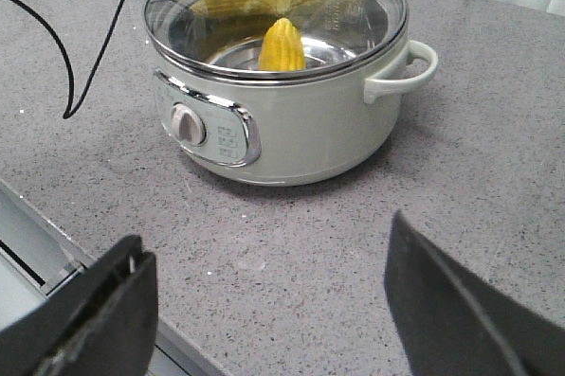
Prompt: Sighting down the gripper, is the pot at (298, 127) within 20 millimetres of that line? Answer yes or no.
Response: no

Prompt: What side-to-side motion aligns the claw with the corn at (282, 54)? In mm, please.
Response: right 17

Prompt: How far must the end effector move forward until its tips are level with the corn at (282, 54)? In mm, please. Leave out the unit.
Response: 360

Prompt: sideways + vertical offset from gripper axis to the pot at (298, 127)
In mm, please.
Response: right 27, down 53

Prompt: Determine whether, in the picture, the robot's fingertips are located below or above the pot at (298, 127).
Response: below

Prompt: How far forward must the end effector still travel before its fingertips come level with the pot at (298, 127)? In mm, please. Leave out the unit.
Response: 258

